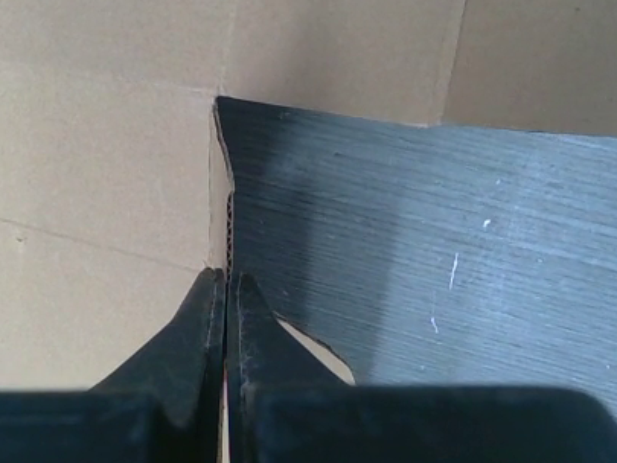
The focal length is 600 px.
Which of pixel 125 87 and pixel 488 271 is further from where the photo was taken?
pixel 488 271

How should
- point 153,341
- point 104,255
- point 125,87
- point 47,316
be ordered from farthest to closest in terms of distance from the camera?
point 47,316 > point 104,255 > point 125,87 > point 153,341

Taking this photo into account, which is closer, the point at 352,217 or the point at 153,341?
the point at 153,341

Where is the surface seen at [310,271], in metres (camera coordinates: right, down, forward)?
(0.000, 0.018, 0.272)

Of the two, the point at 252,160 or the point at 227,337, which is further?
the point at 252,160

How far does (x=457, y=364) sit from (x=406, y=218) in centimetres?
7.3

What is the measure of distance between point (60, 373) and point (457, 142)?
20.8 centimetres

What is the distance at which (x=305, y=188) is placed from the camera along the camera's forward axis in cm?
26.0

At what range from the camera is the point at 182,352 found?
9.2 cm

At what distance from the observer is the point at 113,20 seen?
20.8cm

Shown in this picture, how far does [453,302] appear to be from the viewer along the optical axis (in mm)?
270

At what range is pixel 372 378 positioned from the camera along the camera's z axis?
0.942 ft

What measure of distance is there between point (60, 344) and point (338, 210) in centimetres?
14.3

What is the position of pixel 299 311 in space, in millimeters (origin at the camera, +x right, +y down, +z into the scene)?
(-5, 37, 280)

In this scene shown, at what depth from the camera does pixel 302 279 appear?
0.900 feet

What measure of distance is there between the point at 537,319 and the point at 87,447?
260 mm

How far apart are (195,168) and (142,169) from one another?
0.075 ft

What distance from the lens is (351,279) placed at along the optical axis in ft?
0.89

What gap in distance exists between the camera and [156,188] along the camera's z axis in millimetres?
227

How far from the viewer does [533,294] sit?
264 mm

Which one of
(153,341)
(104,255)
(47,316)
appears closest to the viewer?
(153,341)

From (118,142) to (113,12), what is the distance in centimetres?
4.8

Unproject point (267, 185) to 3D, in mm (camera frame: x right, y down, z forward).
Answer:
(-18, -20, 261)
